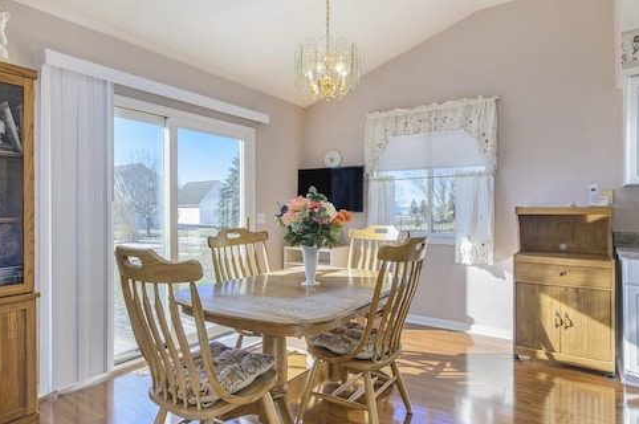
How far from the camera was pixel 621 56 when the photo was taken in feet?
10.3

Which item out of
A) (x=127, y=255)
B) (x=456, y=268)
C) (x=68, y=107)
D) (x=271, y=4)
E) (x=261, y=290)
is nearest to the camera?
(x=127, y=255)

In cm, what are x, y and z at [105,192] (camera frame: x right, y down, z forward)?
(-151, -13, 300)

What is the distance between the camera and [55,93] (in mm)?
2742

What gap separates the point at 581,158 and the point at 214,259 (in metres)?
3.17

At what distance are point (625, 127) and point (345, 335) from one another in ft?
8.87

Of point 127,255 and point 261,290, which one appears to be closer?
point 127,255

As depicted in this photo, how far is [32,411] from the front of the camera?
228 centimetres

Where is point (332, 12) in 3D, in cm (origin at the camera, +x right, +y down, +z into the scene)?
(11, -168, 366)

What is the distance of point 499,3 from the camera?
4022 millimetres

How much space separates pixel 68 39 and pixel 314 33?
1.97 meters

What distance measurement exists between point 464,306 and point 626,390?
1546 mm

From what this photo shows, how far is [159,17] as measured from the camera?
3142 mm

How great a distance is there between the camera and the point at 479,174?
158 inches

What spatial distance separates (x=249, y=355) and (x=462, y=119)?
10.4ft

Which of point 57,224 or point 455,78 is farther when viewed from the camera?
point 455,78

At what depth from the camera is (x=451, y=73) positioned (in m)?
4.28

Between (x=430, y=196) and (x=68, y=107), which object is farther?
(x=430, y=196)

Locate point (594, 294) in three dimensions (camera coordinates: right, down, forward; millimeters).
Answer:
(2011, 609, 2993)

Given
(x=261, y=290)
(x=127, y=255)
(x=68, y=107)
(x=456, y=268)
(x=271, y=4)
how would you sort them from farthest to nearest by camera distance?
1. (x=456, y=268)
2. (x=271, y=4)
3. (x=68, y=107)
4. (x=261, y=290)
5. (x=127, y=255)

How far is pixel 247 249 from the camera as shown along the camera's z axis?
3175 mm

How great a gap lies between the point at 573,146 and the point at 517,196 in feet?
2.00

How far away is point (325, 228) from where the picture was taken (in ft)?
7.94
